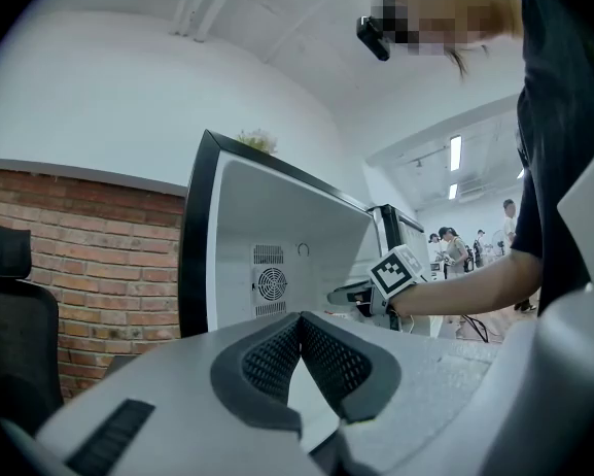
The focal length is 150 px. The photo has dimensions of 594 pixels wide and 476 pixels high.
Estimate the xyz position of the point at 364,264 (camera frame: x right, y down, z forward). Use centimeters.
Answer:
(17.9, 7.1, 39.0)

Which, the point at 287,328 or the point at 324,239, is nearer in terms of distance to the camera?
the point at 287,328

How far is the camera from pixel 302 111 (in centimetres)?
125.0

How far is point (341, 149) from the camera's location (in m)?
1.579

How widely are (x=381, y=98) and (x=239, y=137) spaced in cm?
184.9

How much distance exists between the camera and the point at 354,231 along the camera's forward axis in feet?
1.365

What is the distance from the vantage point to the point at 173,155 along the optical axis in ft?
1.671

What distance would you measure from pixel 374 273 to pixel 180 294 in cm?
27.2

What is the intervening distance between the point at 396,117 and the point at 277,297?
1.857m

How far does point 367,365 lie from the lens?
0.163ft

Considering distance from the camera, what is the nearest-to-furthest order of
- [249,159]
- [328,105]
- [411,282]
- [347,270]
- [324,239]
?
1. [249,159]
2. [411,282]
3. [347,270]
4. [324,239]
5. [328,105]

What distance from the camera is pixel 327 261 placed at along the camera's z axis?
478 millimetres

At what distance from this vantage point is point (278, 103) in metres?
1.040

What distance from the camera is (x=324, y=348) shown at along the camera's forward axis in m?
0.074

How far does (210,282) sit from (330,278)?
0.396 metres

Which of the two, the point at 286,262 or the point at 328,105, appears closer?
the point at 286,262

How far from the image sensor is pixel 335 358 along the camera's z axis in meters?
0.067

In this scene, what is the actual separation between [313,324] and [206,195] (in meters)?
0.137

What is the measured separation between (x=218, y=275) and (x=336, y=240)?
329mm

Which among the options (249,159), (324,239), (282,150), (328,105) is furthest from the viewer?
(328,105)

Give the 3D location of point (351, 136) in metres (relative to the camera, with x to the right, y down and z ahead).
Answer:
(0.624, -1.168, 1.533)

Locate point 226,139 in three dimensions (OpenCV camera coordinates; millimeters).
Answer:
(-81, -113, 153)

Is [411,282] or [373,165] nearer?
[411,282]
